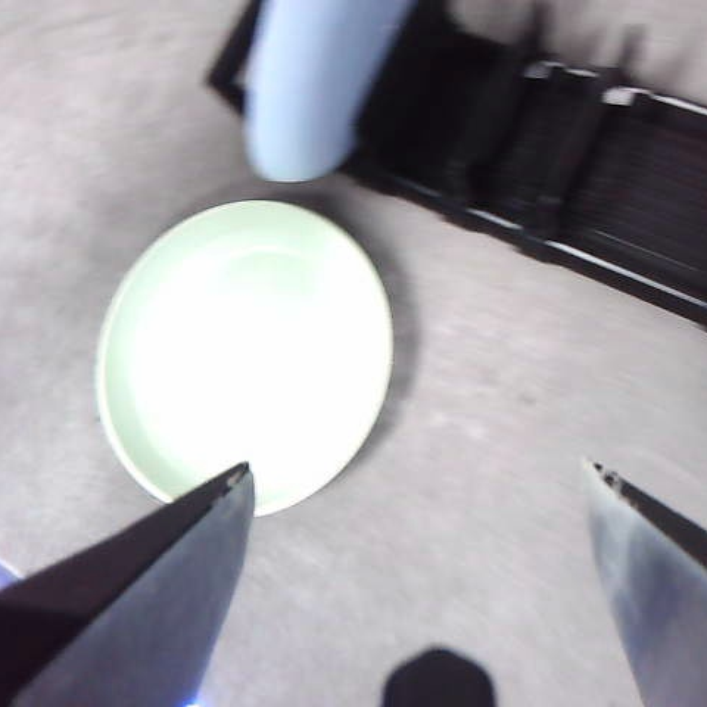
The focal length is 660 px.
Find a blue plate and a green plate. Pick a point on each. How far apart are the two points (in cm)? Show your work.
Blue plate: pixel (317, 81), depth ≈ 28.6 cm
Green plate: pixel (243, 355), depth ≈ 44.0 cm
Difference across the image ≈ 14.1 cm
Depth difference = 44.0 − 28.6 = 15.4 cm
Distance = √(difference across the image² + depth difference²) = √(14.1² + 15.4²) = 20.9 cm
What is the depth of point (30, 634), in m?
0.065
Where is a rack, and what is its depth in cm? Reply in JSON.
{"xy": [654, 193], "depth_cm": 38.3}
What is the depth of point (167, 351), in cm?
45.6
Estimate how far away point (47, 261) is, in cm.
49.8
